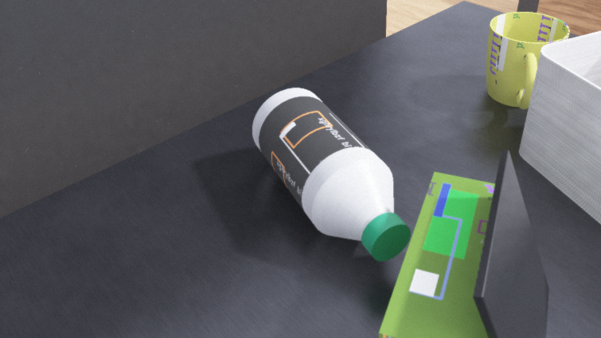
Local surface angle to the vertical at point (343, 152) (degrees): 89 deg
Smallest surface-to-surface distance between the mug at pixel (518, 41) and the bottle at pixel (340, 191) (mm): 162 millimetres
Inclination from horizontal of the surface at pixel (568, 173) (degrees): 90 deg
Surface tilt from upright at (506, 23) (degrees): 1 deg
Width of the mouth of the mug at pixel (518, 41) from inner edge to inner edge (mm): 70 millimetres
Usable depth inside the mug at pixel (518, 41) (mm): 70 millimetres
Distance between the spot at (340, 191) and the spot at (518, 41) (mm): 246 millimetres
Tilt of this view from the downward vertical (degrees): 51 deg
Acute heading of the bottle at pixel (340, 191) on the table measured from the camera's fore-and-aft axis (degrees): 22 deg
